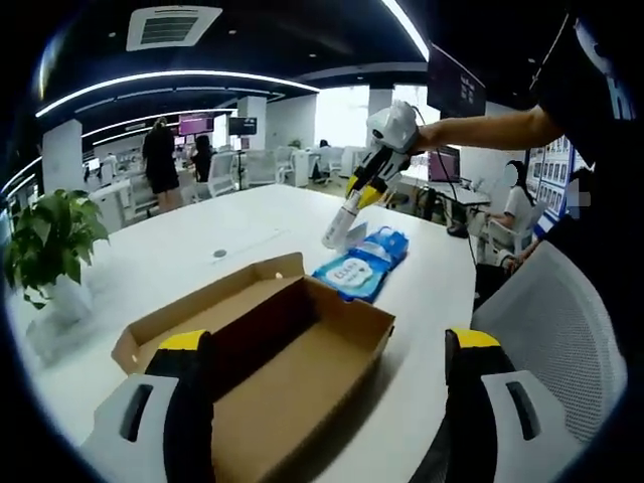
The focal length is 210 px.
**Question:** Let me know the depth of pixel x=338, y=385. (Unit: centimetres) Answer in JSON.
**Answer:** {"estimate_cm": 23.8}

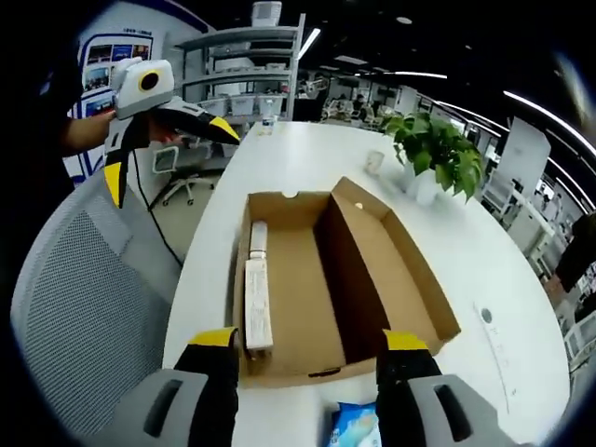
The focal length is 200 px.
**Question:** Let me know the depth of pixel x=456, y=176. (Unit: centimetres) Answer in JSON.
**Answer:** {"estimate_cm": 43.7}

